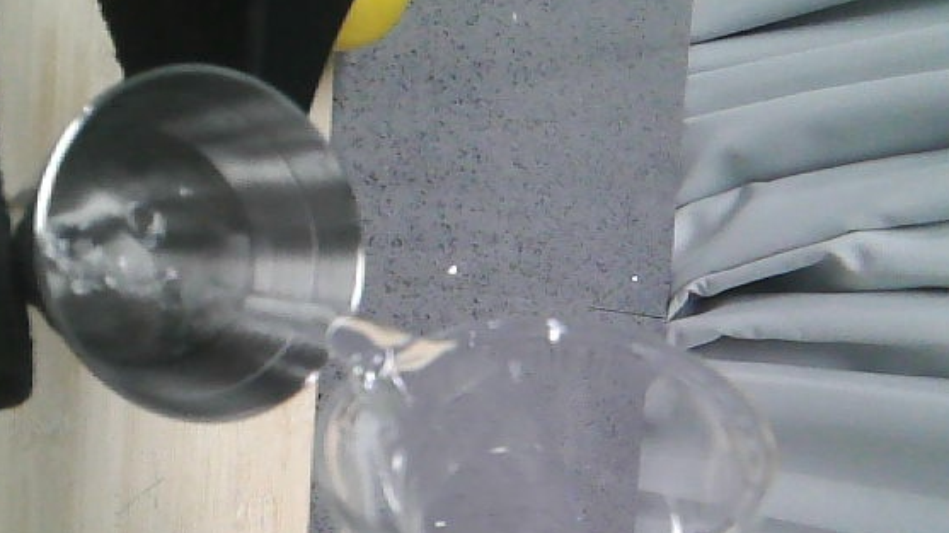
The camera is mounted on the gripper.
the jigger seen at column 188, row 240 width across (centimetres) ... 4
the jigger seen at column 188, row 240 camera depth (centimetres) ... 13
